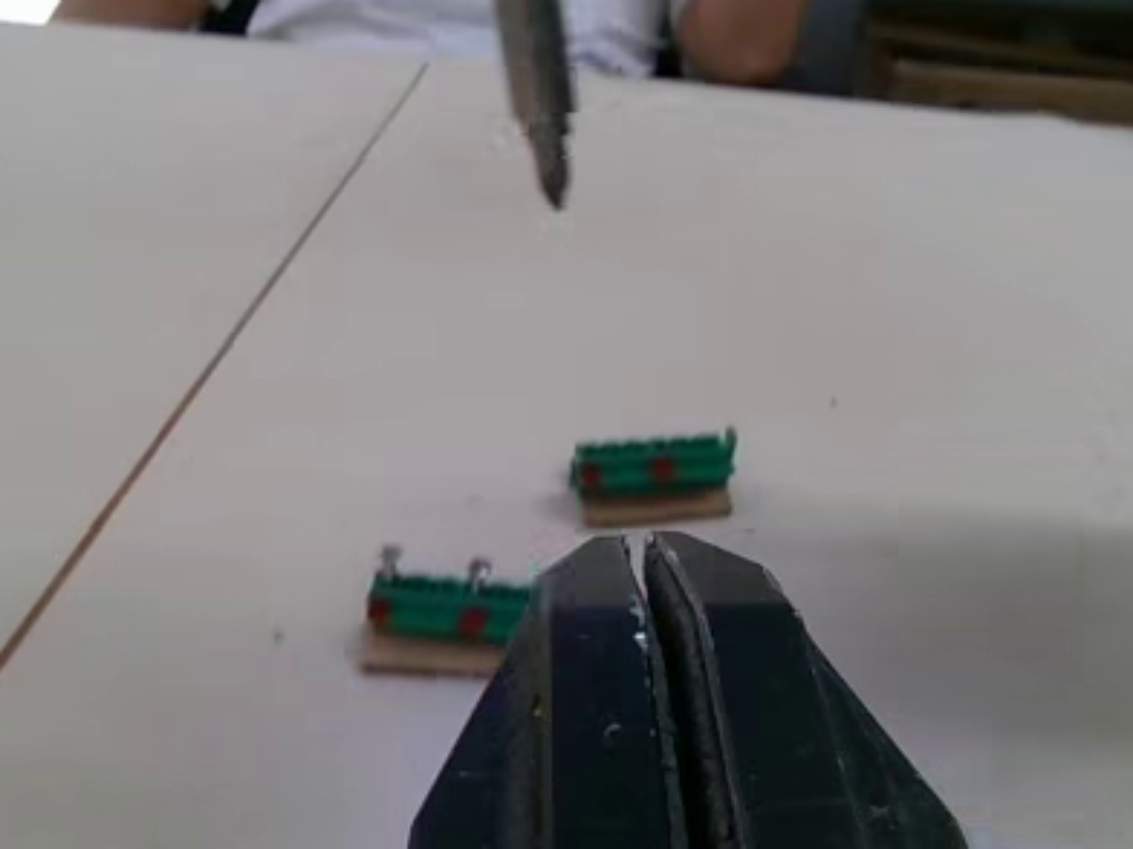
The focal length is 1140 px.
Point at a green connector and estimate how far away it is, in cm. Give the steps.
Position in the image: (628, 466)
Edges: (569, 473), (733, 460)
Span in pixels = √((733 − 569)² + (473 − 460)²) = 165 px
Physical span ≈ 4.8 cm
Distance = focal length × physical span ÷ span in pixels = 1140 × 4.8 ÷ 165 = 33.2 cm
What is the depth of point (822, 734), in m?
0.068
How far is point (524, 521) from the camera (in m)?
0.325
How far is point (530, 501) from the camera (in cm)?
33.3
